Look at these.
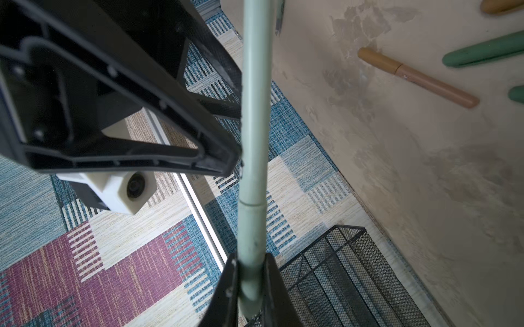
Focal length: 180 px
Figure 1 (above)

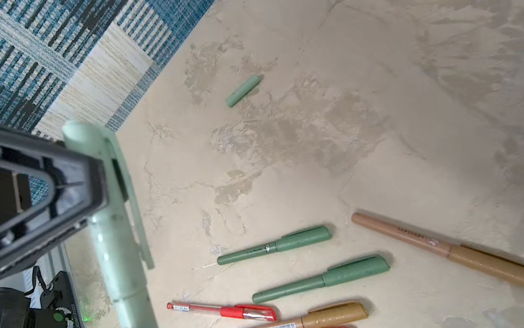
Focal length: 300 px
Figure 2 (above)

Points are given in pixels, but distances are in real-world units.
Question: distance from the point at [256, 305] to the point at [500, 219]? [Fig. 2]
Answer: 227 mm

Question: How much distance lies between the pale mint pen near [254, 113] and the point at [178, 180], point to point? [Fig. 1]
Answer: 505 mm

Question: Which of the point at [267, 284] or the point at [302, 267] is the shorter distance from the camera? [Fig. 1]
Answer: the point at [267, 284]

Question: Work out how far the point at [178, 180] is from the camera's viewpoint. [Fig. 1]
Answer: 520 mm

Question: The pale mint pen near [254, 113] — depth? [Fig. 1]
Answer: 65 mm

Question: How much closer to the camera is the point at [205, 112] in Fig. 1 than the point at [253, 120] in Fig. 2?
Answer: 359 mm

